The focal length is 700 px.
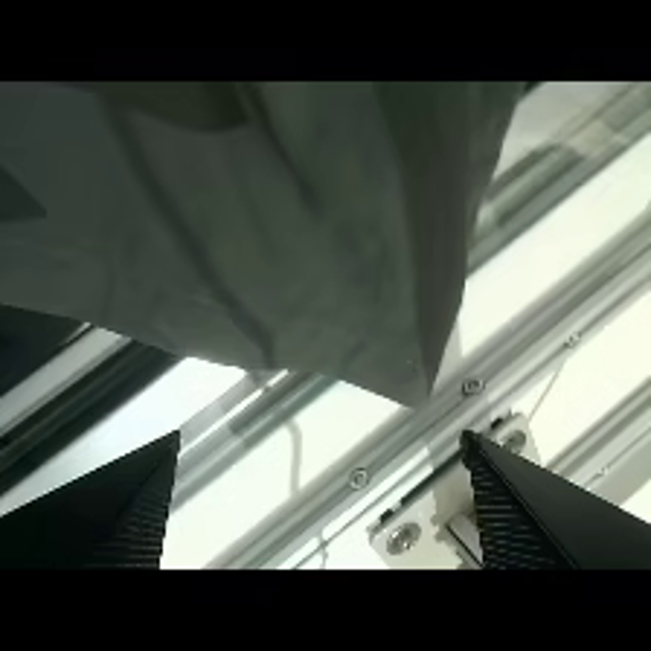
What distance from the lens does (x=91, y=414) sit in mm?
258

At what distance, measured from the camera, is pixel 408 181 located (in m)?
0.278

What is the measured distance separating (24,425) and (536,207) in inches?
9.11

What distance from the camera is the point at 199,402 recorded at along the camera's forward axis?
279mm

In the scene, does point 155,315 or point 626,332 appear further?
point 626,332

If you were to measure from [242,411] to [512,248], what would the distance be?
143 millimetres

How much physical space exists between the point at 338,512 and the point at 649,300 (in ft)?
0.695

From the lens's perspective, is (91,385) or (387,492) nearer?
(91,385)

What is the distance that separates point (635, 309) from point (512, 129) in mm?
162

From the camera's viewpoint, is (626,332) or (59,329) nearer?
(59,329)

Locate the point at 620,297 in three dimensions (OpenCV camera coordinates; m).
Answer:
(0.170, -0.021, 0.375)

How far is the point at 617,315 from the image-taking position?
15.03 inches

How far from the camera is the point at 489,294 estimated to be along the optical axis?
328mm

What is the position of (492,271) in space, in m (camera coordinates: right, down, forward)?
(0.087, -0.030, 0.321)

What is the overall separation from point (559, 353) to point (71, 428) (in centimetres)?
25.1

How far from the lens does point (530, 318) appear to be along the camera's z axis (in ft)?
1.150

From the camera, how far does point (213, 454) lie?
0.969 ft

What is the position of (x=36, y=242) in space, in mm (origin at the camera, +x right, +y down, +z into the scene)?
(-90, -32, 235)

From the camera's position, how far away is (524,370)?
365 millimetres

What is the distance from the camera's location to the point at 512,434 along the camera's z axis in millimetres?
388

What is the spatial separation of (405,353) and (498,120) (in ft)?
0.364
